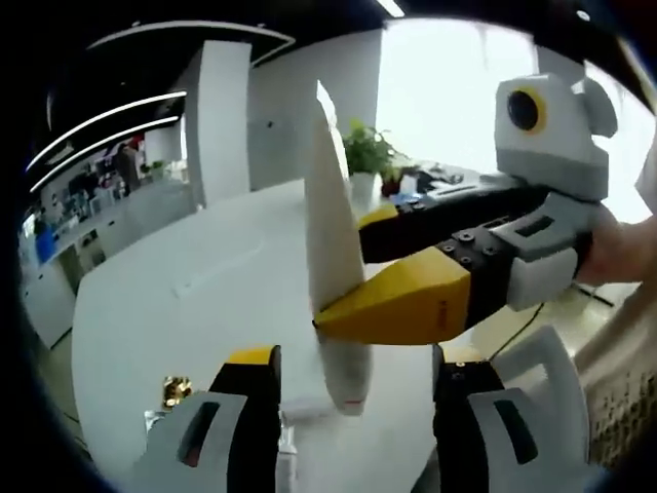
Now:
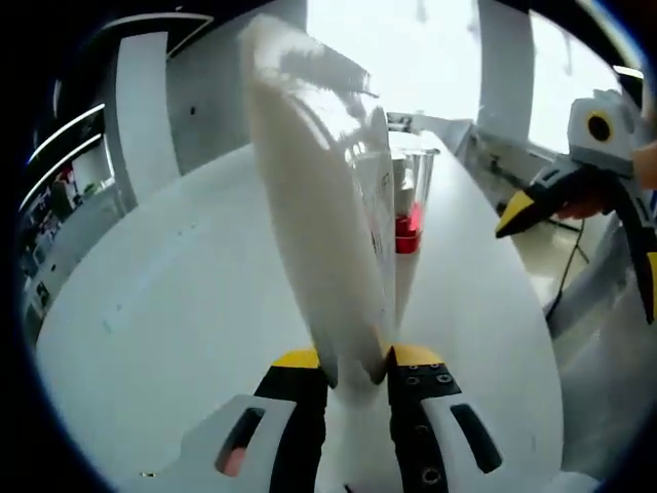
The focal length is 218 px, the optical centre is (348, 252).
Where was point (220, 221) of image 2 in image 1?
[273, 249]
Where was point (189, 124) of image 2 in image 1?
[265, 136]
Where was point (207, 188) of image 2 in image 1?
[270, 215]
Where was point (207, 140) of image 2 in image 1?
[280, 156]
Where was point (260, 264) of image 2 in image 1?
[290, 288]
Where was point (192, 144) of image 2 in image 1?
[265, 156]
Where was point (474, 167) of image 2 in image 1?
hidden
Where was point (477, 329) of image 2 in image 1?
[397, 364]
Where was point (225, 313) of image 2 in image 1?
[261, 309]
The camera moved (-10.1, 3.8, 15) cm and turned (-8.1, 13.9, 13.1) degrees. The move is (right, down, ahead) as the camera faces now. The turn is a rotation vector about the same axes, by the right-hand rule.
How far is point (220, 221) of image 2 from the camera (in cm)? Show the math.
Same point in image 1: (273, 249)
Lens distortion: too large to triangulate
Depth by eye: about 36.9 cm
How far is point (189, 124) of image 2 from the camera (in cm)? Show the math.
Same point in image 1: (265, 136)
Lens distortion: too large to triangulate
Depth by eye: about 184.2 cm
